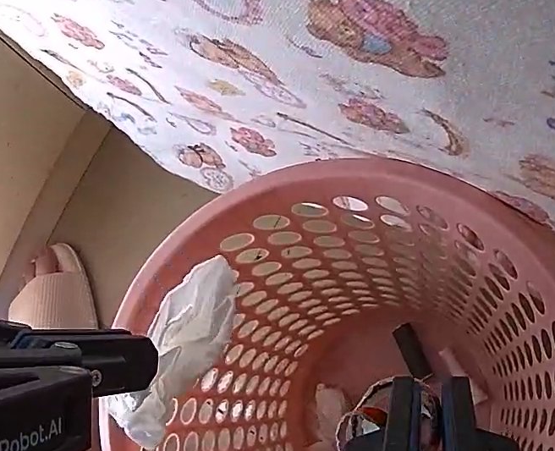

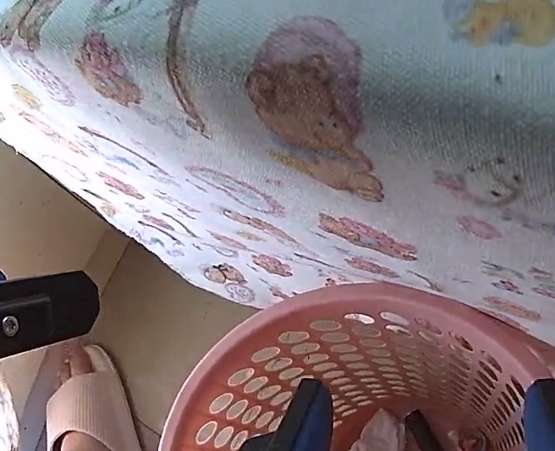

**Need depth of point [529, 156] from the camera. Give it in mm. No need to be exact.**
Roughly 68 millimetres.

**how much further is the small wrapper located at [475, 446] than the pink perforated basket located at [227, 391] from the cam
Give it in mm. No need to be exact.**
Roughly 87 millimetres.

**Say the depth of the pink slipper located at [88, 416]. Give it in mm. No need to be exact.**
Roughly 498 millimetres.

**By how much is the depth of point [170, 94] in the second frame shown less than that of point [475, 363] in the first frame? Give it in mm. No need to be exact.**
275 millimetres.

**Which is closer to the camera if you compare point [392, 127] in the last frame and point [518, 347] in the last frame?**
Point [392, 127] in the last frame.

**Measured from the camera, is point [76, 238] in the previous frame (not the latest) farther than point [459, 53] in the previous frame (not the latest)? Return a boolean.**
True

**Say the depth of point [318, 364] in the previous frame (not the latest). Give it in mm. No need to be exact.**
Roughly 423 millimetres.

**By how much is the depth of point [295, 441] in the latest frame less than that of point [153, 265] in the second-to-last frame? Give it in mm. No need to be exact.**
162 millimetres.

